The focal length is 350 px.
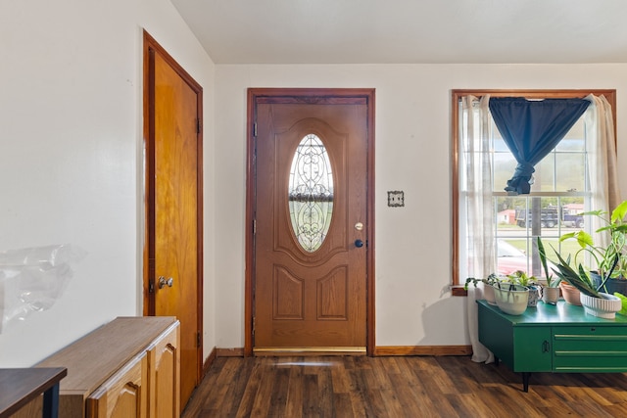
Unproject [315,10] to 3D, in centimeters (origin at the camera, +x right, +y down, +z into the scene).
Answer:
(1, -121, 213)

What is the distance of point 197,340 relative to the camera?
2.50m

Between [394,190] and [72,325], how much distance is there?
2.41m

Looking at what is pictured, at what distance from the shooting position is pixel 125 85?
157 cm

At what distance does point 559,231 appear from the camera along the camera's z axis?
301 centimetres

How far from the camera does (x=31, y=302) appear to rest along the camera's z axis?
0.93m

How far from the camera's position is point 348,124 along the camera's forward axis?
299cm

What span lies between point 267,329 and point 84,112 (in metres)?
2.23

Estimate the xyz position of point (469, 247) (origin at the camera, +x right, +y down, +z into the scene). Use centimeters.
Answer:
(132, 32, 296)

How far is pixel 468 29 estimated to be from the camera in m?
2.38

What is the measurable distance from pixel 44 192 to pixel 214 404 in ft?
5.80

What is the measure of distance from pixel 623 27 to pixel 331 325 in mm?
2992

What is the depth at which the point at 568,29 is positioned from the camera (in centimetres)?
237

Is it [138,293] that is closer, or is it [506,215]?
[138,293]

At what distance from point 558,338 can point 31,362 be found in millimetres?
2844

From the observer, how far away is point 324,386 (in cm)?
247

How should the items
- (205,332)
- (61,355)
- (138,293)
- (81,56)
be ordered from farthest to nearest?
(205,332) > (138,293) > (81,56) > (61,355)

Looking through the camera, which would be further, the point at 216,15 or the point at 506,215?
the point at 506,215

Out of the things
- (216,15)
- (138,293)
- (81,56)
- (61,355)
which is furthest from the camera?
(216,15)

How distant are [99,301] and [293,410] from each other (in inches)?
55.1

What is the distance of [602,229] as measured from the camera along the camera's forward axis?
2607 millimetres

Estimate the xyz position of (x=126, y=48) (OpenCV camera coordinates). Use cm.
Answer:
(-84, -72, 158)

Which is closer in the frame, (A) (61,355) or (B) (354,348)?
(A) (61,355)
